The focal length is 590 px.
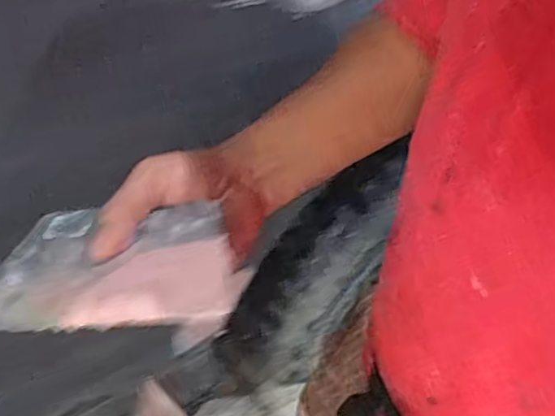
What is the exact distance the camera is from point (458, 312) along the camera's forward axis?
1.113 feet

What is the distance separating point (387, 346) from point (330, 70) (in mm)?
209

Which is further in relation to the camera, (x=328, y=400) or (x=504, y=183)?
(x=328, y=400)

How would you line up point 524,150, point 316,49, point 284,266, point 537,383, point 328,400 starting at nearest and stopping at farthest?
point 524,150, point 537,383, point 316,49, point 328,400, point 284,266

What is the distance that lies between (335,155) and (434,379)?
17.1cm

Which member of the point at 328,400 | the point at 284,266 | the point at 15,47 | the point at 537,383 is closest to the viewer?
the point at 537,383

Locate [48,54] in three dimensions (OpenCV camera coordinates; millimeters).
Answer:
(-173, -116, 448)

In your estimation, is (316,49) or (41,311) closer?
(41,311)

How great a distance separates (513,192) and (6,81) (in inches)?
14.32

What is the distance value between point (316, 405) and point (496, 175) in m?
0.518

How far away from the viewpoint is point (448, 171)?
320 mm

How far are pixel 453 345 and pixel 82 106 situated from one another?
33.4cm

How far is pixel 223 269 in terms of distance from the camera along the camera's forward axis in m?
0.316

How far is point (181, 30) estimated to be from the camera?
495 millimetres

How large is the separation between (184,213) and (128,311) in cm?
8.5

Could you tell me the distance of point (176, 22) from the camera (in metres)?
0.490

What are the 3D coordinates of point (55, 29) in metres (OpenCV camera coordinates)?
(-0.165, -0.133, 0.442)

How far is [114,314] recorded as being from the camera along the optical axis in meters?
0.294

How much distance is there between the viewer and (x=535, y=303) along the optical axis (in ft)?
0.905

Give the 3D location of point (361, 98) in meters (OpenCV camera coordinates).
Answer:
(0.062, -0.080, 0.433)

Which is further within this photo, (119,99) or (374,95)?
(119,99)

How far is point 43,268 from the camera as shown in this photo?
1.106 ft

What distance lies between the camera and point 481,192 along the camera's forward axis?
29.6 cm
